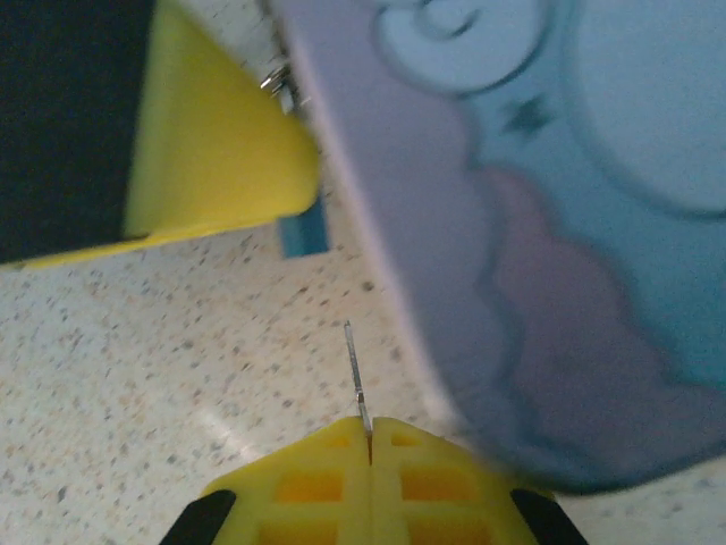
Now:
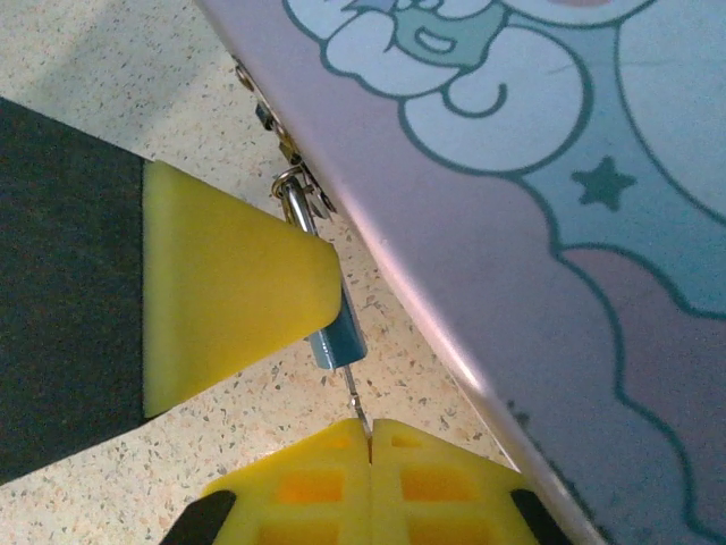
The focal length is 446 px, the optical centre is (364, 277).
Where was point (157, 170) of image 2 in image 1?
moved
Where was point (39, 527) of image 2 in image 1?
out of view
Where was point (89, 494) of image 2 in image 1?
[38, 384]
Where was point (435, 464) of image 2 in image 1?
moved
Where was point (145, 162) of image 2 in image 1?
moved
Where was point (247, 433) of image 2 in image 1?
[215, 306]
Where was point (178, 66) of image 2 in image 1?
out of view
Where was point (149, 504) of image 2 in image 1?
[107, 386]
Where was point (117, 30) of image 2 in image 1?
out of view
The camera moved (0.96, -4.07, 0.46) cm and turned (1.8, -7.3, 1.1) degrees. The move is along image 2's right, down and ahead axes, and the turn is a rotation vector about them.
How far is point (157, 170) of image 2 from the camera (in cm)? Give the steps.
In image 1: it moved, so can't triangulate
Depth: about 6.0 cm
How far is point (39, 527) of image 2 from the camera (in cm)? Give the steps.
In image 1: out of view, so can't triangulate
Depth: about 19.4 cm
